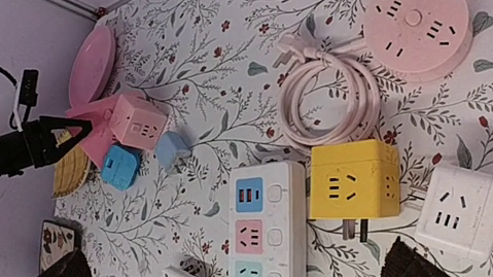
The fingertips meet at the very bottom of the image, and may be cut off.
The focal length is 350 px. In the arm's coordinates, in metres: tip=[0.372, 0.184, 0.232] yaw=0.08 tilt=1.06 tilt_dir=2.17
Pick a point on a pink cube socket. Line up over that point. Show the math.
Pink cube socket: at (136, 122)
Where the gripper would land: (418, 238)
Offset right in the picture ≈ -0.349 m
Offset up in the picture ≈ 0.179 m
Picture right, in the arm's axes = (cos(yaw), sin(yaw)) = (cos(0.08), sin(0.08)) = (0.997, 0.080)
Picture up, in the arm's axes = (-sin(yaw), cos(yaw)) = (-0.080, 0.997)
Move = offset right · picture right + offset up · picture up = -0.349 · (0.997, 0.080) + 0.179 · (-0.080, 0.997) = (-0.362, 0.151) m
Goal = tip + move = (0.372, 0.184) + (-0.362, 0.151) = (0.010, 0.335) m
Distance to move = √((-0.362)² + 0.151²) = 0.392 m
Lined up before the move (within 0.02 m)? 0.392 ≥ 0.02, so no
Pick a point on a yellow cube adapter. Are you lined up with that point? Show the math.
Yellow cube adapter: at (356, 175)
Where the gripper would land: (418, 238)
Offset right in the picture ≈ -0.028 m
Offset up in the picture ≈ 0.053 m
Picture right, in the arm's axes = (cos(yaw), sin(yaw)) = (cos(0.08), sin(0.08)) = (0.997, 0.080)
Picture up, in the arm's axes = (-sin(yaw), cos(yaw)) = (-0.080, 0.997)
Move = offset right · picture right + offset up · picture up = -0.028 · (0.997, 0.080) + 0.053 · (-0.080, 0.997) = (-0.032, 0.051) m
Goal = tip + move = (0.372, 0.184) + (-0.032, 0.051) = (0.340, 0.235) m
Distance to move = √((-0.032)² + 0.051²) = 0.060 m
Lined up (within 0.02 m)? 0.060 ≥ 0.02, so no
